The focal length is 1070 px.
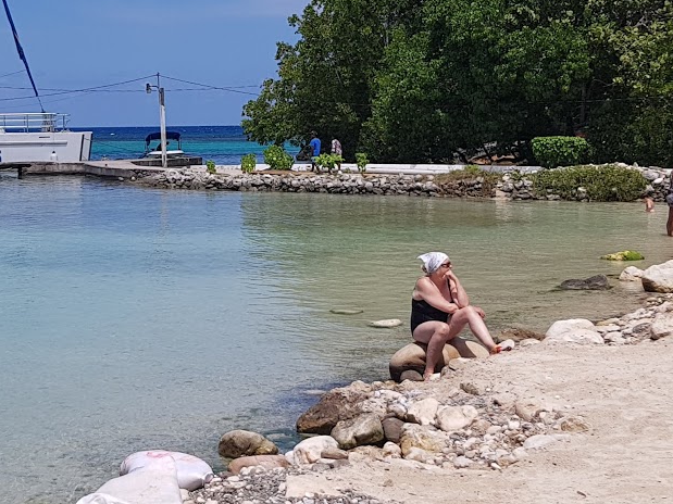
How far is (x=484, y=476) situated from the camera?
7074 mm

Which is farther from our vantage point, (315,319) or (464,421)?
(315,319)

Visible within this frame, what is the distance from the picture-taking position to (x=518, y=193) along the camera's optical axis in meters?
37.2

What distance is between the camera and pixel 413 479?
7.02 meters

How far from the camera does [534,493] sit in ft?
21.5

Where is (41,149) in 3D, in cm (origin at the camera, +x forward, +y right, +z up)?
(5359, -1511, 536)

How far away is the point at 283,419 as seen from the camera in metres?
9.70

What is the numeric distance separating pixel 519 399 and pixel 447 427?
2.58ft

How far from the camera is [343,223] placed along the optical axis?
2994 cm

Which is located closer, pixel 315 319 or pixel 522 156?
pixel 315 319

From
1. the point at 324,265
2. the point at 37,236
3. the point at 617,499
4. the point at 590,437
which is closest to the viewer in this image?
the point at 617,499

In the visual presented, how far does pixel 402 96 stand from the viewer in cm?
4346

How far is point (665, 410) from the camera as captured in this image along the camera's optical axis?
835 centimetres

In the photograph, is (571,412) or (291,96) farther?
(291,96)

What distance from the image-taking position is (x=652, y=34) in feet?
129

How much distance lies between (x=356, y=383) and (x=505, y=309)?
19.6ft

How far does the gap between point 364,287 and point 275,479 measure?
11170 millimetres

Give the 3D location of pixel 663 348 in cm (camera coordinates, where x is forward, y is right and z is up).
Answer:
(1082, 303, -93)

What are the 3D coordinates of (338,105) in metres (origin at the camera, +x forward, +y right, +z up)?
(48.54, -0.01, 6.48)

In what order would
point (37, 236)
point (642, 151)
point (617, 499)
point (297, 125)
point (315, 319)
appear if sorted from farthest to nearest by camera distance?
point (297, 125) → point (642, 151) → point (37, 236) → point (315, 319) → point (617, 499)

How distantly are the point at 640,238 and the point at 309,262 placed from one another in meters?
7.98

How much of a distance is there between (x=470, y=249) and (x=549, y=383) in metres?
14.2

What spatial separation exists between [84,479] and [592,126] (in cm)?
3566
